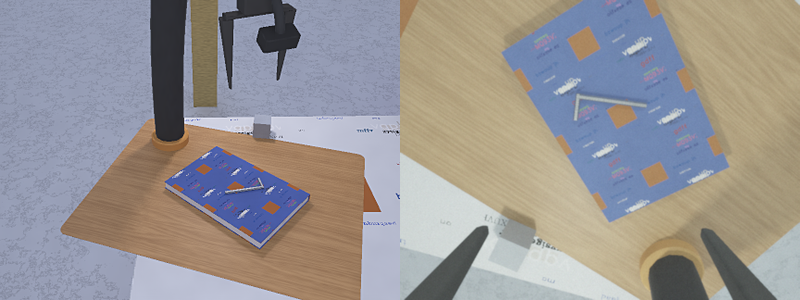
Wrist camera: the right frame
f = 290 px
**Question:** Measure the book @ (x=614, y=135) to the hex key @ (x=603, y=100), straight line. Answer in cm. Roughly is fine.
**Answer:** 4 centimetres

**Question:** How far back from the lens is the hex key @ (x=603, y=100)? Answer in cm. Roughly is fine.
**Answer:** 32 centimetres

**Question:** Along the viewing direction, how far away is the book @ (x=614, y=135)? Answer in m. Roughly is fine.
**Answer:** 0.34 metres

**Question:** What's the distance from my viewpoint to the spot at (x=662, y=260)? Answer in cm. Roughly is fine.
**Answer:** 39 centimetres

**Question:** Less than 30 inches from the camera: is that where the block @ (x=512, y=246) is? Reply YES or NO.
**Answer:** YES

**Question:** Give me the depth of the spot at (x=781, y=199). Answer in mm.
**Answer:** 385 millimetres

